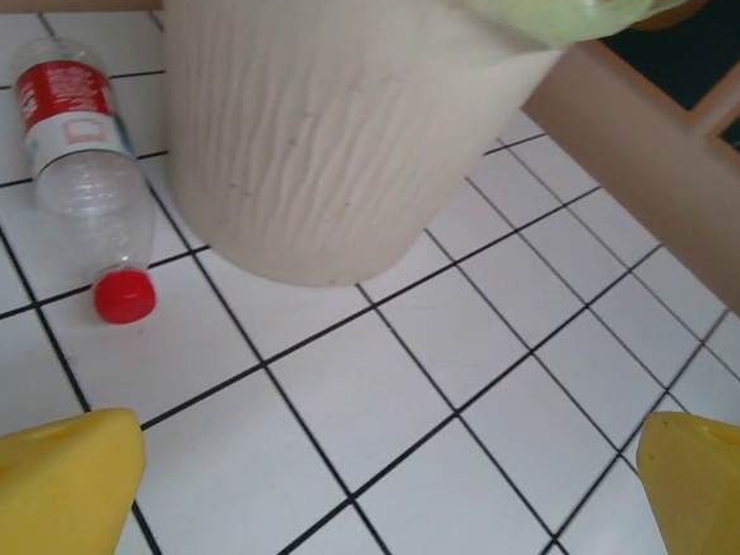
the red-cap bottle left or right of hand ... left
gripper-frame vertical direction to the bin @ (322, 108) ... up
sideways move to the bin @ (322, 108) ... left by 32 mm
